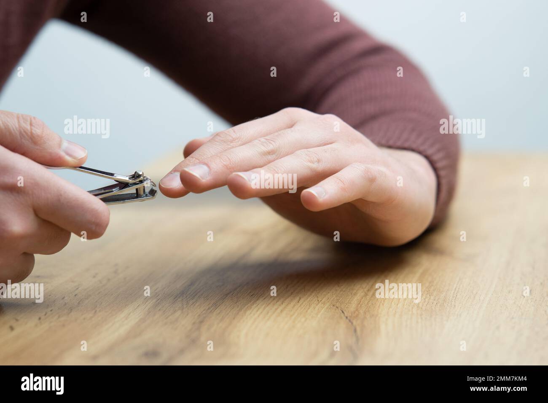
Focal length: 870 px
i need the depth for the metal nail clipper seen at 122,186 42.7 centimeters
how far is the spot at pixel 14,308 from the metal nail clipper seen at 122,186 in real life 7.9 centimeters
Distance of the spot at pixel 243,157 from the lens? 41.8 centimeters
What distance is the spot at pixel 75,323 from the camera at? 40.0 centimeters
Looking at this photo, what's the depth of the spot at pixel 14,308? 42.0 centimeters
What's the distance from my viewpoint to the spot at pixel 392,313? 40.4 centimeters
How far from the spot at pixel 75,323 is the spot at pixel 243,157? 11.1 centimeters
